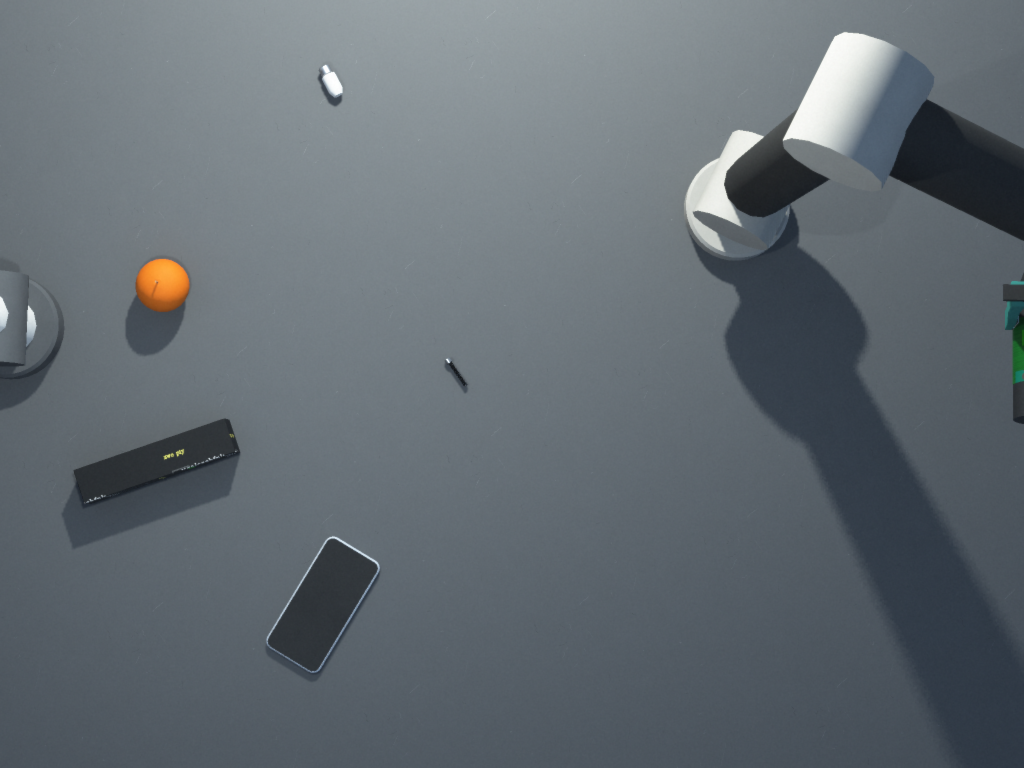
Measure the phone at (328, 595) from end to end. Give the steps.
Physical span ≈ 15.9 cm
Opposite edges: (290, 659), (356, 549)
Span in pixels = √((356 − 290)² + (659 − 549)²) = 128 px
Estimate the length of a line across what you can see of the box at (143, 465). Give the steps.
Physical span ≈ 20.1 cm
Opposite edges: (79, 488), (233, 435)
Span in pixels = √((233 − 79)² + (488 − 435)²) = 163 px
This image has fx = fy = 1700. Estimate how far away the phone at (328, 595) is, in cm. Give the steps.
Distance = focal length × physical span ÷ span in pixels = 1700 × 15.9 ÷ 128 = 211.2 cm
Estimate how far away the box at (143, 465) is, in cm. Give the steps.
Distance = focal length × physical span ÷ span in pixels = 1700 × 20.1 ÷ 163 = 209.6 cm
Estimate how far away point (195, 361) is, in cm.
215.3
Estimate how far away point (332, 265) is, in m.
2.16
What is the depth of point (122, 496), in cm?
214.2
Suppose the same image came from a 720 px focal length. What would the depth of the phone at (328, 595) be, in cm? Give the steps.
Distance = focal length × physical span ÷ span in pixels = 720 × 15.9 ÷ 128 = 89.4 cm
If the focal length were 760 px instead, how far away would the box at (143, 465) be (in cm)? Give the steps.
Distance = focal length × physical span ÷ span in pixels = 760 × 20.1 ÷ 163 = 93.7 cm
